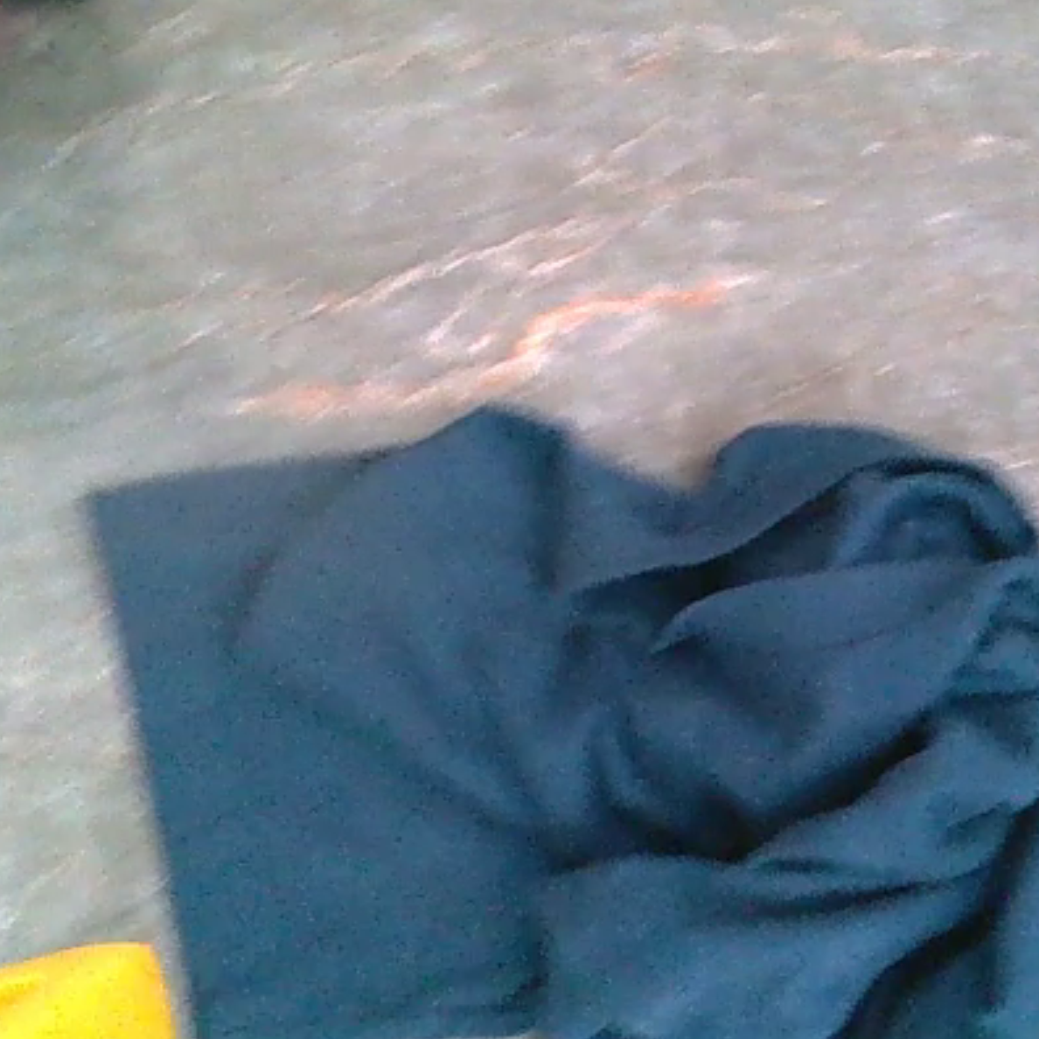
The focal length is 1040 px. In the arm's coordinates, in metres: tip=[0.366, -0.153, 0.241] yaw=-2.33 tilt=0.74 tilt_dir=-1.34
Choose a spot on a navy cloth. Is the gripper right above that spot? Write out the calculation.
Navy cloth: at (746, 783)
Spot straight below the gripper: (335, 816)
Error right in the image ≈ 0.101 m
Error up in the image ≈ 0.009 m
Image right, in the arm's axes = (cos(yaw), sin(yaw)) = (cos(-2.33), sin(-2.33)) = (-0.688, -0.725)
Image up, in the arm's axes = (-sin(yaw), cos(yaw)) = (0.725, -0.688)
Move = error right × image right + error up × image up = 0.101 × (-0.688, -0.725) + 0.009 × (0.725, -0.688) = (-0.063, -0.079) m
Target = tip + move = (0.366, -0.153) + (-0.063, -0.079) = (0.303, -0.232) m
Distance to move = √((-0.063)² + (-0.079)²) = 0.101 m
Lined up (within 0.02 m)? 0.101 ≥ 0.02, so no
